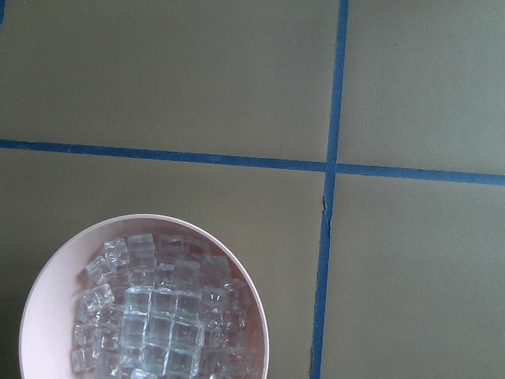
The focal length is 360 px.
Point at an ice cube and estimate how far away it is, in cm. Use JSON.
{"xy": [83, 357], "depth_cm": 33.6}
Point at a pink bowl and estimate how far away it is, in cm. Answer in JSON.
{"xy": [48, 320], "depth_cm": 31.9}
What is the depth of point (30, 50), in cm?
42.8
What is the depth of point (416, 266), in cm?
36.1
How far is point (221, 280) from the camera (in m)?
0.328
